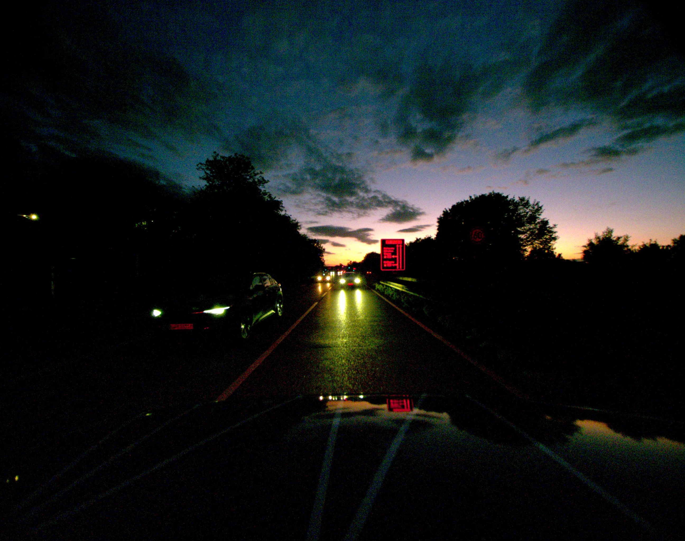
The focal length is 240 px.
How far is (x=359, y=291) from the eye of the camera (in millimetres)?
18745

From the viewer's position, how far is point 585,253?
95.7ft

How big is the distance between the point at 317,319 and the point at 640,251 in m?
70.8

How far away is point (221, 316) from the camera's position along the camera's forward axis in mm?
4891

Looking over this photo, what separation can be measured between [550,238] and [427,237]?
29.8 metres

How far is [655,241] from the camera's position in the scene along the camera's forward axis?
4764 centimetres

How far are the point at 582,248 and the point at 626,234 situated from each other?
382 centimetres

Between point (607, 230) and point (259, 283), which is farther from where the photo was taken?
point (607, 230)

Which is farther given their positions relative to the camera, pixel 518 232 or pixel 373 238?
pixel 518 232

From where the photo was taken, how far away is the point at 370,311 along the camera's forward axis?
994 centimetres

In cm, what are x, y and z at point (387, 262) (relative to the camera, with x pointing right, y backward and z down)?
(449, -2507, -108)

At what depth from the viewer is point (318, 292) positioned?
19.4 metres

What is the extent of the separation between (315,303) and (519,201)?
97.4 ft

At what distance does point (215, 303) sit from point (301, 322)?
10.3 ft

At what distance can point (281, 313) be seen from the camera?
8.59m

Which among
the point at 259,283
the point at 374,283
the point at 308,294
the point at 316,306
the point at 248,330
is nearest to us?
the point at 248,330

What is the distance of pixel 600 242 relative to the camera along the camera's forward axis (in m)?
27.9

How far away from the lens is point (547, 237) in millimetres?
26089

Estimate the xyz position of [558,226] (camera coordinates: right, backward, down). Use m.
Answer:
(23.50, -26.36, -5.11)

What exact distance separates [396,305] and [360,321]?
370cm

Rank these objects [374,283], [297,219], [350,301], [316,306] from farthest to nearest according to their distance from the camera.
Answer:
1. [297,219]
2. [374,283]
3. [350,301]
4. [316,306]

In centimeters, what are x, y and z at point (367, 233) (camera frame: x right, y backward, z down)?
(244, -2490, -411)

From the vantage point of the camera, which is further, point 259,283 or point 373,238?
point 373,238
